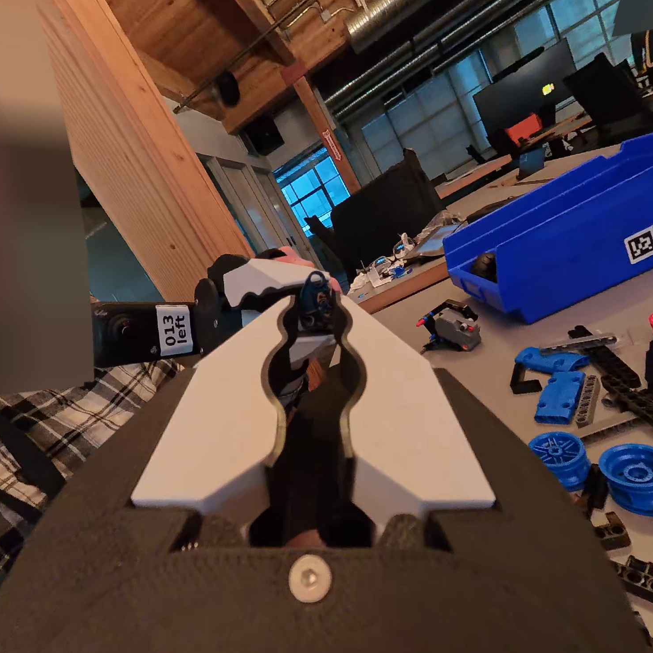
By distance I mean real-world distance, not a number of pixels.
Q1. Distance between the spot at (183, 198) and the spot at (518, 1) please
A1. 21.7 feet

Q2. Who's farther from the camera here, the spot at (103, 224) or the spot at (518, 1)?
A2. The spot at (518, 1)

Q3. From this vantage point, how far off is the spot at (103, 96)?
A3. 2.1 feet

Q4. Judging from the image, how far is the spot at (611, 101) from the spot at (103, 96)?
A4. 8.7 feet

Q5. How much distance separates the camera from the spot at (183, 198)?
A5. 2.3 feet

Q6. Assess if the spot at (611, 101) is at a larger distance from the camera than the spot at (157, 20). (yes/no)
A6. No

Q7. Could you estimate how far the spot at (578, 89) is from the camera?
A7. 7.4 feet

